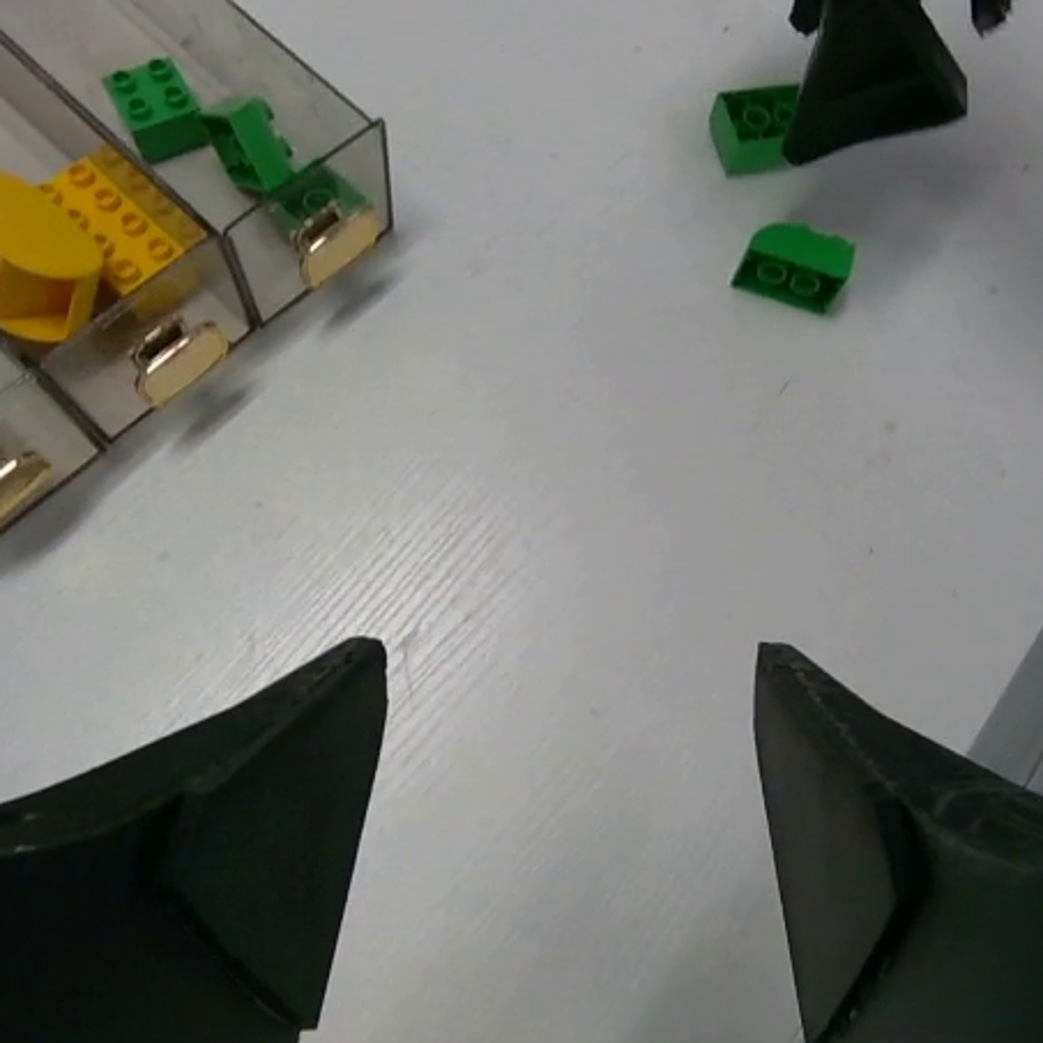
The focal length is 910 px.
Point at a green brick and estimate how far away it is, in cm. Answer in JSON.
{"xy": [795, 265], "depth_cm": 40.7}
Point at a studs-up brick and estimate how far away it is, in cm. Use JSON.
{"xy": [157, 104], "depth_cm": 38.9}
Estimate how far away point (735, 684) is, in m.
0.372
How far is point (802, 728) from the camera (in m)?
0.112
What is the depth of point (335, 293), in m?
0.398
